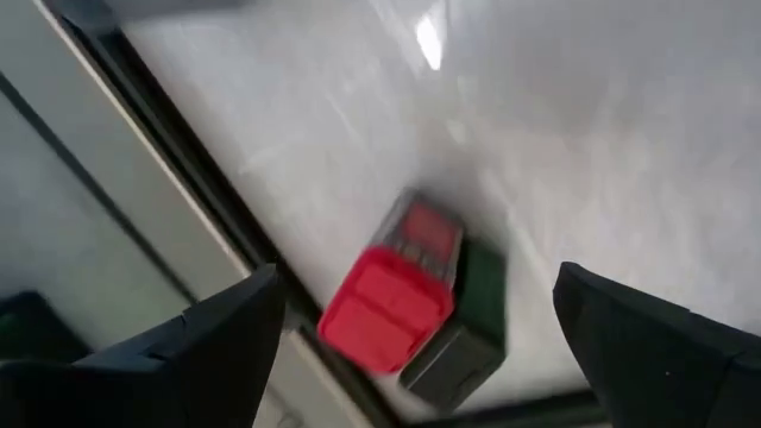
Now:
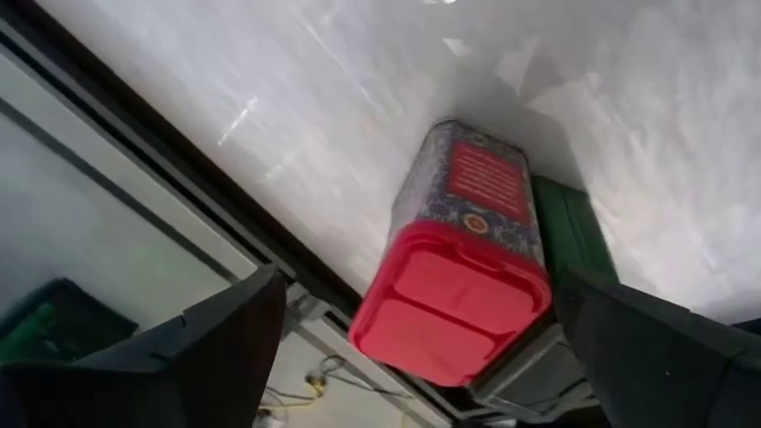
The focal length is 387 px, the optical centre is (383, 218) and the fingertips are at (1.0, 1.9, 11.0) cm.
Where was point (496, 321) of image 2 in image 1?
[415, 322]
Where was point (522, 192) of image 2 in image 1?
[451, 243]
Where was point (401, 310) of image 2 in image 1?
[356, 305]
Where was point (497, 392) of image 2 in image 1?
[414, 383]
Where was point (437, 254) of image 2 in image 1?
[383, 268]
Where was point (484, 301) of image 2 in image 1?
[409, 305]
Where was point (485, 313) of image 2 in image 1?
[409, 314]
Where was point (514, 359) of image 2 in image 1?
[425, 354]
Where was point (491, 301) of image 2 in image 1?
[413, 306]
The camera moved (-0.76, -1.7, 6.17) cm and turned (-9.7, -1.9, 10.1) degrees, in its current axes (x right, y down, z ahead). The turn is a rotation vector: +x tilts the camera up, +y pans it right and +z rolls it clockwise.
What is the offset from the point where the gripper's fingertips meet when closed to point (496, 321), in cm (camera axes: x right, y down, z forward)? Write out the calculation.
In image 1: (415, 322)
Lens distortion: small
Corrected for the turn = (415, 322) rotated by (9.7, 1.9, -10.1) degrees = (438, 247)
Shift in y = 247 - 321 = -74 px
Pixels from centre = 247 - 218 = 29 px
Depth = (focal length × move down - pixels from centre × move ahead) / shift = (387 × (-1.7) - 29 × 6.17) / (-74) = (-657.9 - 178.93) / (-74) = -836.83 / (-74) = 11.3 cm
Right of the camera = (x - centre x) × depth / focal length = (496 - 383) × 11.3 / 387 = 3.3 cm
Down from the camera = (y - centre y) × depth / focal length = (321 - 218) × 11.3 / 387 = 3.0 cm
Offset = (right, down, depth) - fingertips = (3.3, 3.0, 11.3) - (1.0, 1.9, 11.0) = (2.3, 1.1, 0.3) cm
Would the fingertips close on that exact spot? maybe
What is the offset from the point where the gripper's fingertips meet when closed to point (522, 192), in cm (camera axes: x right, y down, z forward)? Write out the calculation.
In image 1: (451, 243)
Lens distortion: small
Corrected for the turn = (451, 243) rotated by (9.7, 1.9, -10.1) degrees = (462, 164)
Shift in x = 462 - 522 = -60 px
Pixels from centre = 462 - 383 = 79 px
Depth = (focal length × move right - pixels from centre × move ahead) / shift = (387 × (-0.76) - 79 × 6.17) / (-60) = (-294.12 - 487.43) / (-60) = -781.55 / (-60) = 13.0 cm
Right of the camera = (x - centre x) × depth / focal length = (522 - 383) × 13.0 / 387 = 4.7 cm
Down from the camera = (y - centre y) × depth / focal length = (192 - 218) × 13.0 / 387 = -0.9 cm
Offset = (right, down, depth) - fingertips = (4.7, -0.9, 13.0) - (1.0, 1.9, 11.0) = (3.7, -2.8, 2.0) cm
Would the fingertips close on that exact spot? no
